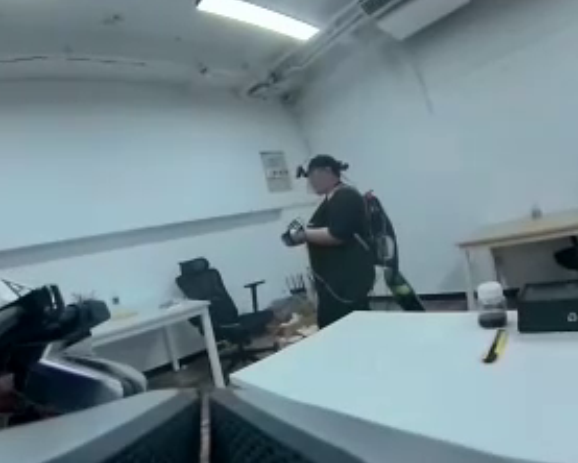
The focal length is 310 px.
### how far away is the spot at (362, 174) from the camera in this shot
13.1ft

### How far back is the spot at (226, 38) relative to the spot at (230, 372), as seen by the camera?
1.6ft

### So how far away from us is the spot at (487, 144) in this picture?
9.8ft

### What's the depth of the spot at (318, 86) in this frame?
13.7ft

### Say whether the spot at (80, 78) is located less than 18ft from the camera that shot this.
Yes

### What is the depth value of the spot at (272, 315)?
9.1ft

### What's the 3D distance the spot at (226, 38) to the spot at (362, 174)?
7.4ft

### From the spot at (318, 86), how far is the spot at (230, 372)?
12.1ft

